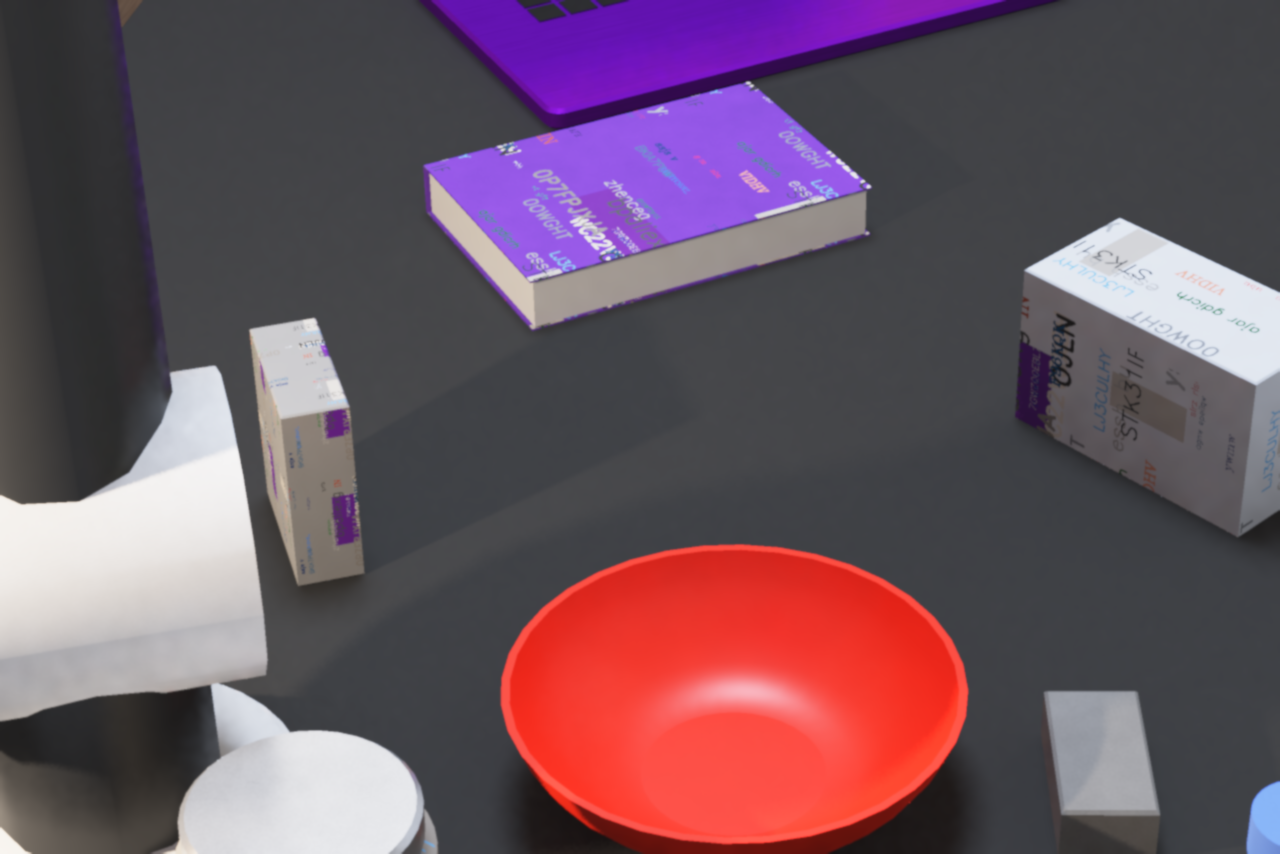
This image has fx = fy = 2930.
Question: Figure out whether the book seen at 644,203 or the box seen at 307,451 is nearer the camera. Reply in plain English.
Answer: The box is in front.

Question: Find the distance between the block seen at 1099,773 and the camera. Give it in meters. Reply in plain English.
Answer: It's roughly 1.052 metres from the lens.

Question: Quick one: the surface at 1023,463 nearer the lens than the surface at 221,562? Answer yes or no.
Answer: no

